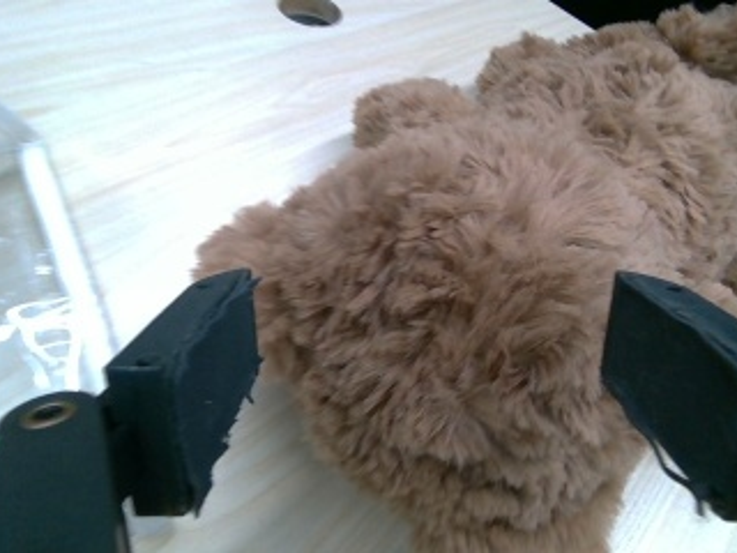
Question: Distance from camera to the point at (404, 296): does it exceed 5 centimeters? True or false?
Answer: True.

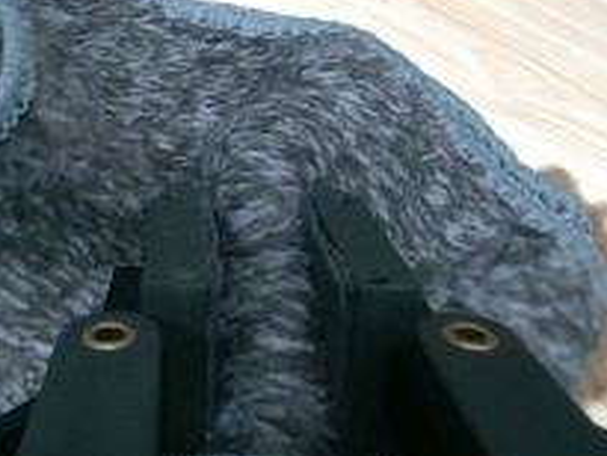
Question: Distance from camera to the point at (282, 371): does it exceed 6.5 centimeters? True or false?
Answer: True.

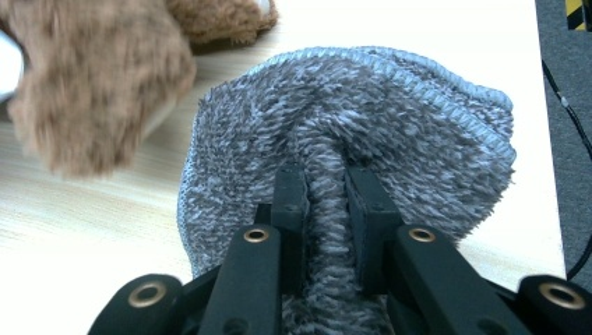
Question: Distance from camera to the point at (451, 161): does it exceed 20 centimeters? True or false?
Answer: False.

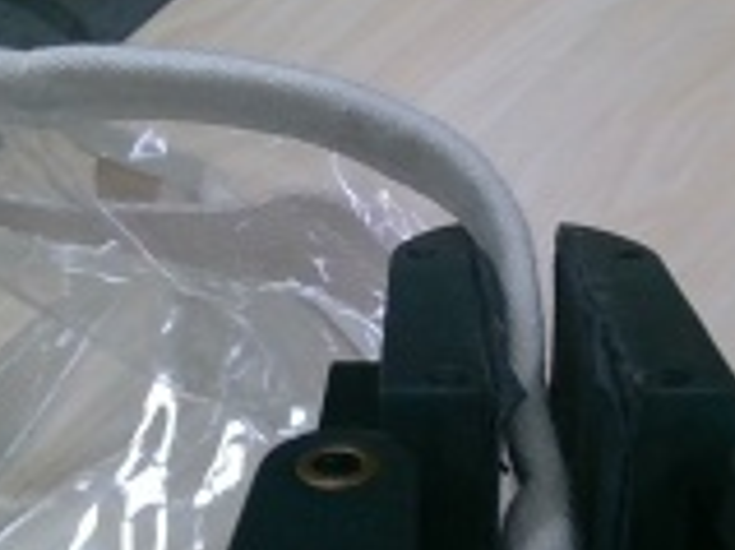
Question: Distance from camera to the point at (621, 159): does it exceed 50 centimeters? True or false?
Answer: False.

